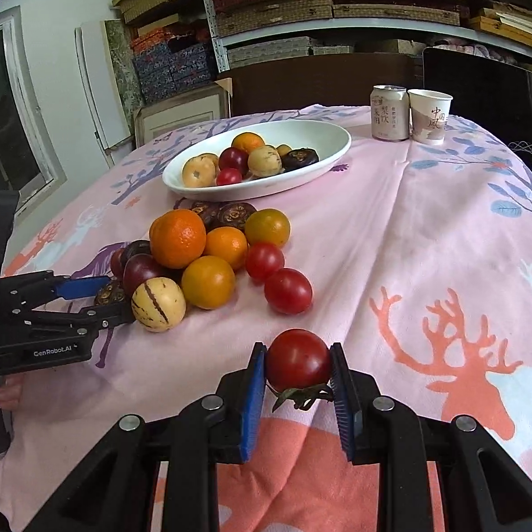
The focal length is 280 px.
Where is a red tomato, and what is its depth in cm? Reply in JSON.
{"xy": [298, 357], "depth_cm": 10.9}
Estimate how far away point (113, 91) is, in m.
1.013
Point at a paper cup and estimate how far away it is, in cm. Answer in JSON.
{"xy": [430, 107], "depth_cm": 31.5}
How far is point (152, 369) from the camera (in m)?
0.162
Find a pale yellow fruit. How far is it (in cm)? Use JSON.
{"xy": [158, 300], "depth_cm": 16.2}
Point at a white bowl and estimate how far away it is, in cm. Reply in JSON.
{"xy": [328, 139], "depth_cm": 35.8}
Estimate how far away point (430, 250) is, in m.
0.195
